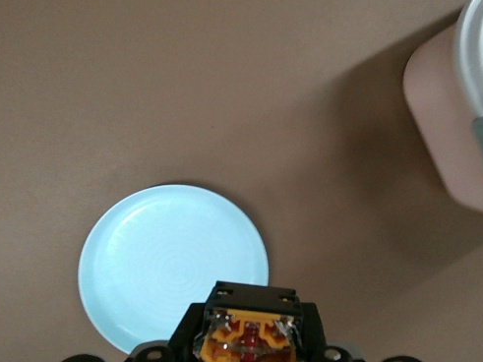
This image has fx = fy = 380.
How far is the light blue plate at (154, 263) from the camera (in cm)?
37.4
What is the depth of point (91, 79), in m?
0.366
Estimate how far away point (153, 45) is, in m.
0.372
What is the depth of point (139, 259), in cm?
38.3
